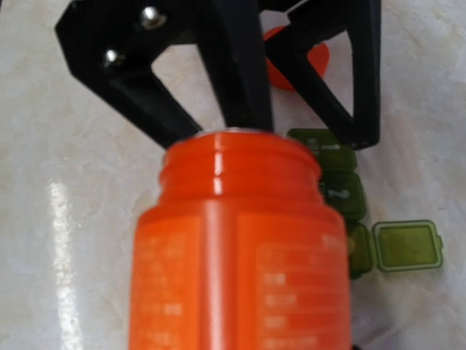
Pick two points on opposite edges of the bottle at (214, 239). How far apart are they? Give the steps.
Actual span ~ 4.6 cm
Endpoints: (135, 239), (346, 239)
Span in pixels = 346 - 135 = 211 px
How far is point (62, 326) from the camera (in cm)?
18.3
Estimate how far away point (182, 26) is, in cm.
9.3
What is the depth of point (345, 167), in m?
0.210
